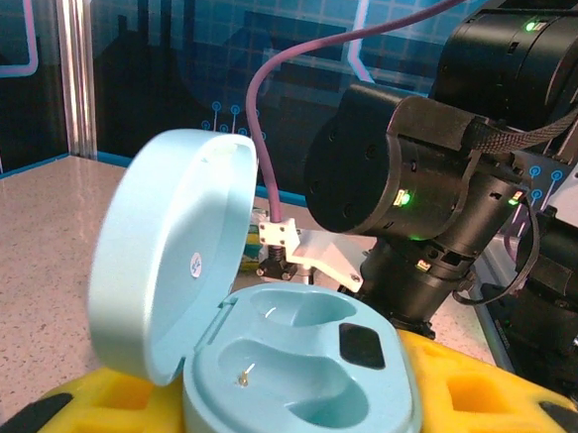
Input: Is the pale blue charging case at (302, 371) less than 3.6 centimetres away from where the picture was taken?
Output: No.
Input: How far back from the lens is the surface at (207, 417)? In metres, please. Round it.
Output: 0.05 metres.
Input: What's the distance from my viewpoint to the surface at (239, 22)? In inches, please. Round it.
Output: 26 inches.
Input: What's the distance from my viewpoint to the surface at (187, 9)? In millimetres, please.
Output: 661 millimetres.
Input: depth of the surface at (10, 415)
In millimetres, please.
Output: 266 millimetres.
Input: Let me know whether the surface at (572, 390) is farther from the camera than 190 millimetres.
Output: Yes.
